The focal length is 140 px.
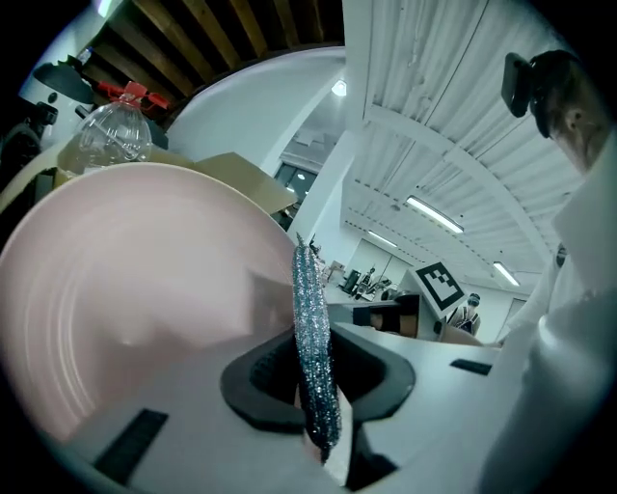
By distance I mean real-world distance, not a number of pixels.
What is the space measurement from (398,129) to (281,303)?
2.019 meters

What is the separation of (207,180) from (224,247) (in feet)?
0.219

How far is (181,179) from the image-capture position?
94 mm

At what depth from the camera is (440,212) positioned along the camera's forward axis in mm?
1818

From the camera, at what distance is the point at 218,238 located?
13.1cm

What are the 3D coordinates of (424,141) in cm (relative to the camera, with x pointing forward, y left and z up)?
(113.0, -124.6, 118.5)

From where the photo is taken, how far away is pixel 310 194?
156.5 centimetres

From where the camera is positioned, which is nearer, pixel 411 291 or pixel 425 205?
pixel 411 291

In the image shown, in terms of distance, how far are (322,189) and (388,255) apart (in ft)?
12.349

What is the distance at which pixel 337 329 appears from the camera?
86 mm

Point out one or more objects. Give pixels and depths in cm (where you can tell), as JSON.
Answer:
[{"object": "plastic bottle", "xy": [117, 136]}, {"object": "scrubber", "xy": [313, 339], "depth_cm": 7.9}]

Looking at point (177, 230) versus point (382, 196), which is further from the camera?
point (382, 196)

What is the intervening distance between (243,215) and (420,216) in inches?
147.00

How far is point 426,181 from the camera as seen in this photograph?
1876mm

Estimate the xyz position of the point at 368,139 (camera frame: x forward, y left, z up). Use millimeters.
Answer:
(1778, -858, 1635)

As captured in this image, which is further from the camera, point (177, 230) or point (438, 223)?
point (438, 223)

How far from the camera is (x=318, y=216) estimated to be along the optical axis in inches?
60.72

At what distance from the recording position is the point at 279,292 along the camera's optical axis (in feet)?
0.524
